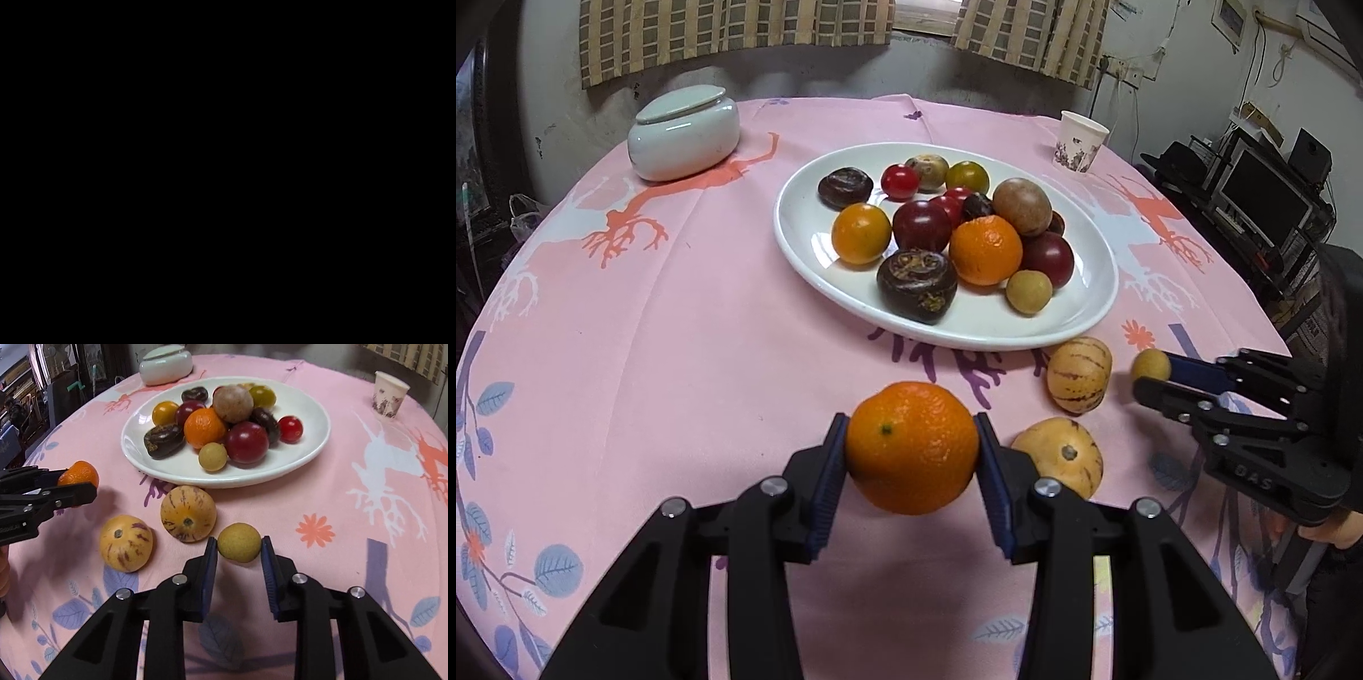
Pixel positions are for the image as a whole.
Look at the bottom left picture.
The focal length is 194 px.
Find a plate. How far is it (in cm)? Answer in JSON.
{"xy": [316, 429], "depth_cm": 20.8}
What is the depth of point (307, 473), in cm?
19.1
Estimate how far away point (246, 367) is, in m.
0.41
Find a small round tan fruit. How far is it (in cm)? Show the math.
Location: (239, 547)
Endpoints: (239, 522), (239, 563)
Size in pixels = 563 − 522 = 41 px
Real size ≈ 2.6 cm
Depth = focal length × real size ÷ size in pixels = 194 × 2.6 ÷ 41 = 12.3 cm
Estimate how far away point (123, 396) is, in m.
0.36
